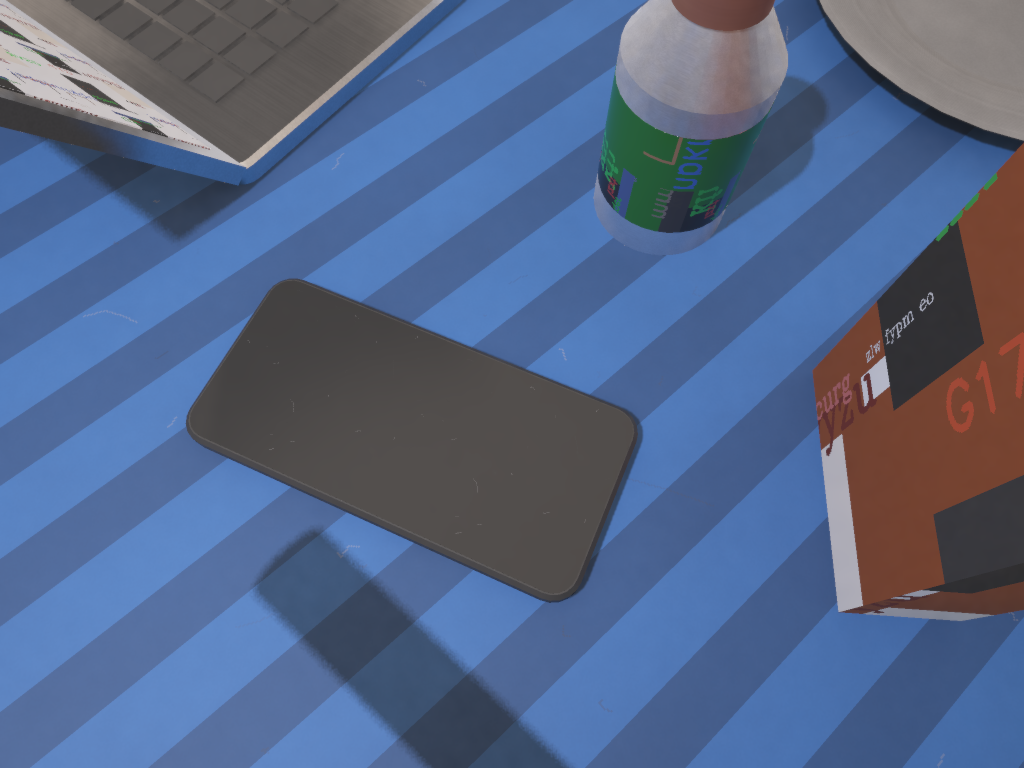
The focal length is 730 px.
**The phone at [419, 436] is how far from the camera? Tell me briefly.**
It's roughly 0.244 m from the lens.

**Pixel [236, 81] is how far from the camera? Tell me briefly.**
It's roughly 0.301 m from the lens.

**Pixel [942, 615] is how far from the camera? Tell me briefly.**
It's roughly 0.221 m from the lens.

